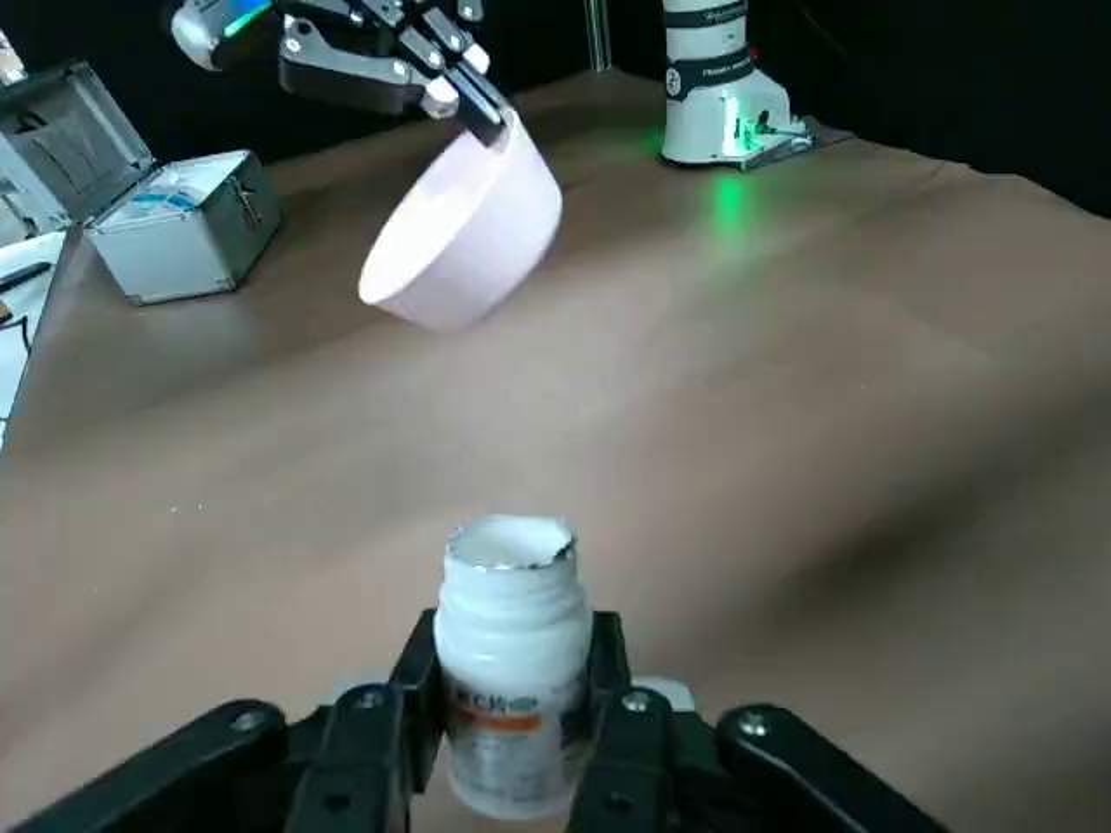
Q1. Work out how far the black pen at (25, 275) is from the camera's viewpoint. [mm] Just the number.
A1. 1122

